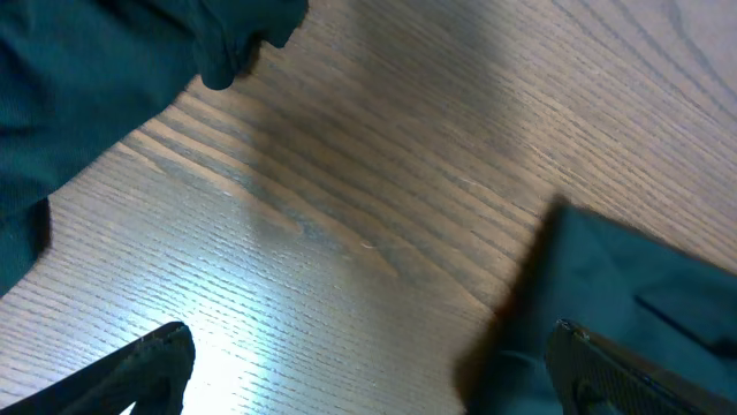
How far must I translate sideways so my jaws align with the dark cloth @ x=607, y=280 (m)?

0.16m to the right

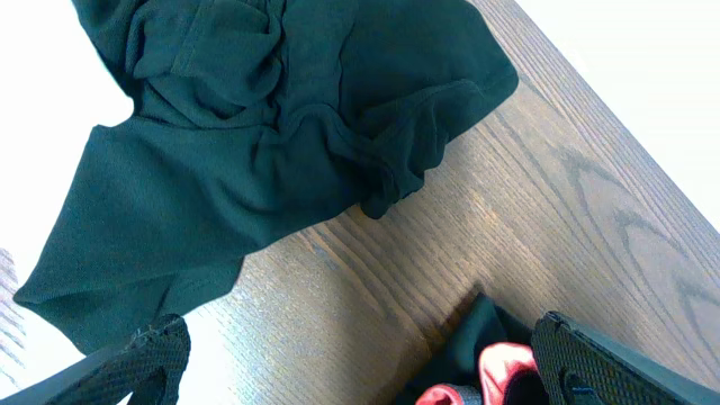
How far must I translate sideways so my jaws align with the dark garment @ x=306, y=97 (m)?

0.04m to the left

